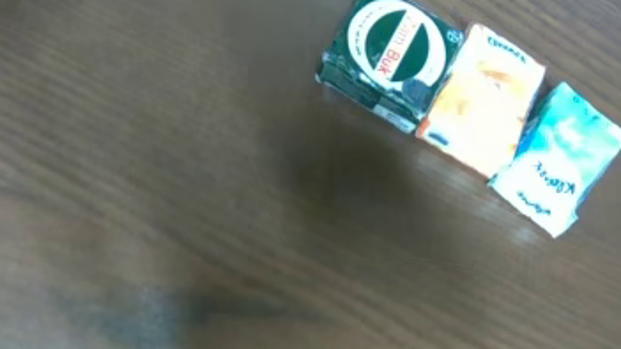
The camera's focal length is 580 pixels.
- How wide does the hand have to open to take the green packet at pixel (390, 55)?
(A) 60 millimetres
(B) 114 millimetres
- A
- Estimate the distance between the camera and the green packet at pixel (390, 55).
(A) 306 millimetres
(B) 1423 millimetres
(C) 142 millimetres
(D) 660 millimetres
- A
